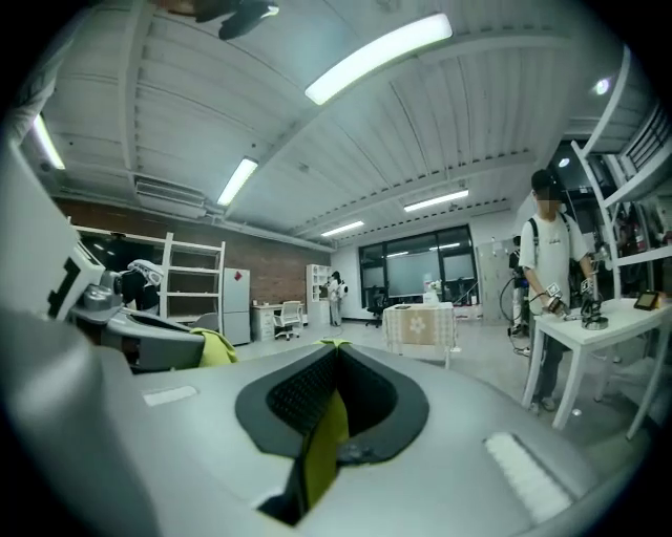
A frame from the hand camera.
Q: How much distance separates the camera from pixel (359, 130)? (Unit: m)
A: 1.516 metres
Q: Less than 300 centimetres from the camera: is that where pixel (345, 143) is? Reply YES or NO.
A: YES
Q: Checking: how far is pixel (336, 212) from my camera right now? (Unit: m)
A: 3.408 metres
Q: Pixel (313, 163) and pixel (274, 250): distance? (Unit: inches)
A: 106.4 inches
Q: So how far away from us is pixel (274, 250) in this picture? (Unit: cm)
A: 409.8 centimetres
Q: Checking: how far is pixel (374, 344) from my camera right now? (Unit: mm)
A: 2738 millimetres
